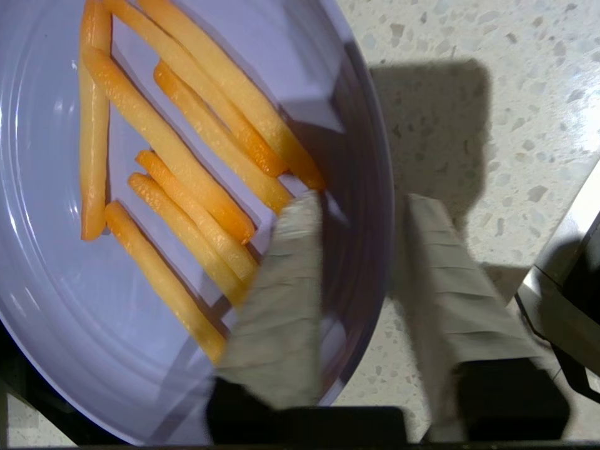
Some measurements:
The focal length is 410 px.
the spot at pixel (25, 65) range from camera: 17.7cm
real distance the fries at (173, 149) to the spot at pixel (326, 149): 6.1cm
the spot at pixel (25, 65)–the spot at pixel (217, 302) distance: 12.9cm
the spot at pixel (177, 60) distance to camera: 14.8cm
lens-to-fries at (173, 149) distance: 15.6cm
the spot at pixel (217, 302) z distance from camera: 16.7cm
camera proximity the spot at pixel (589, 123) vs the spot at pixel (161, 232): the spot at pixel (589, 123)
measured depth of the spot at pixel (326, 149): 13.3cm
